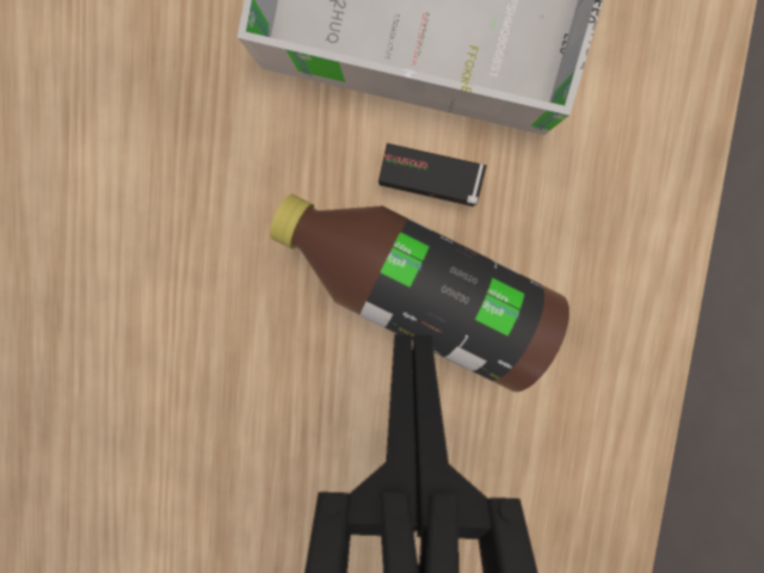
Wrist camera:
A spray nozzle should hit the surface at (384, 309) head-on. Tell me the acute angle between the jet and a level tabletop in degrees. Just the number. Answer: 54
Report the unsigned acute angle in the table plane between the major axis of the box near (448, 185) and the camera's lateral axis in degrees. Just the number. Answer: 13
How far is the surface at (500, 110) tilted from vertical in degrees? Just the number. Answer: 0
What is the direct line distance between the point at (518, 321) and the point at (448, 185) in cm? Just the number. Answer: 9.5
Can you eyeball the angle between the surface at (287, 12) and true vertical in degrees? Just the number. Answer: 90
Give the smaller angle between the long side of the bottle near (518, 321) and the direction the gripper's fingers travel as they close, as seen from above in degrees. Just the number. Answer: 25
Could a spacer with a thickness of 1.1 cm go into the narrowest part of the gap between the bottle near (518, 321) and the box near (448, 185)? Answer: yes
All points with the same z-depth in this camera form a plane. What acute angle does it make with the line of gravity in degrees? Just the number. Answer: 84
